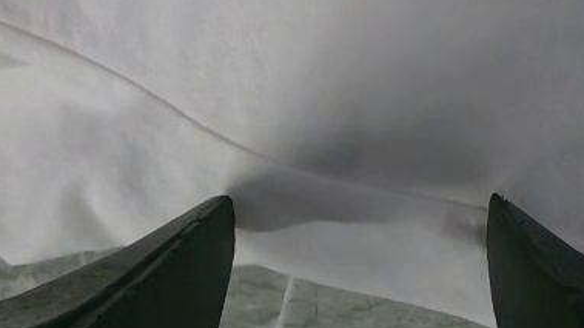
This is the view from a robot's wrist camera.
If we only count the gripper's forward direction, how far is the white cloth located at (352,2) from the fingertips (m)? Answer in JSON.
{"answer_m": 0.030}
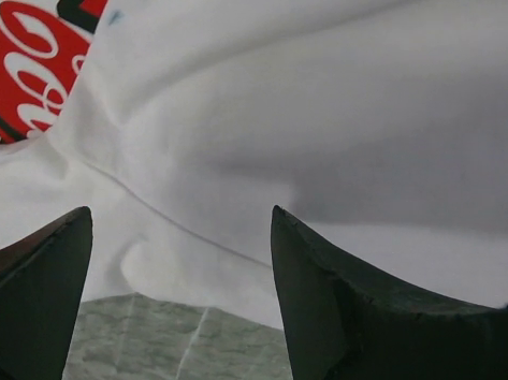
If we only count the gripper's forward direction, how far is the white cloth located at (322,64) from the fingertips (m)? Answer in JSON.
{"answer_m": 0.040}
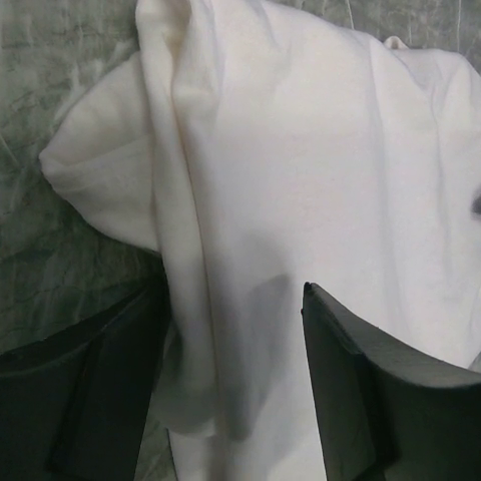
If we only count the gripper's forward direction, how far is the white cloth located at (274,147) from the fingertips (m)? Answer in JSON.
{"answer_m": 0.046}
